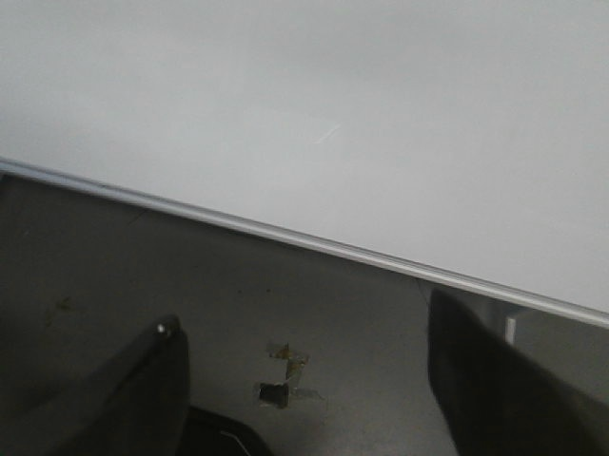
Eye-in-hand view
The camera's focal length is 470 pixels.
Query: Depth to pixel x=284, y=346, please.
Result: 41.6 inches.
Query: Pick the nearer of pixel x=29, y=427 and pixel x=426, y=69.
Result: Pixel x=29, y=427.
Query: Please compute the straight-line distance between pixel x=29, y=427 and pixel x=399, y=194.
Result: 13.8 inches.
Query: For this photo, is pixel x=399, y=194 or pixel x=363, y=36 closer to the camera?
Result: Pixel x=363, y=36.
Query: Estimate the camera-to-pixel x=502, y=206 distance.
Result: 14.9 inches.
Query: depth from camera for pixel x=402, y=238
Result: 16.7 inches.
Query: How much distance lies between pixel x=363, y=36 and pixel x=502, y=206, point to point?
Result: 6.9 inches.
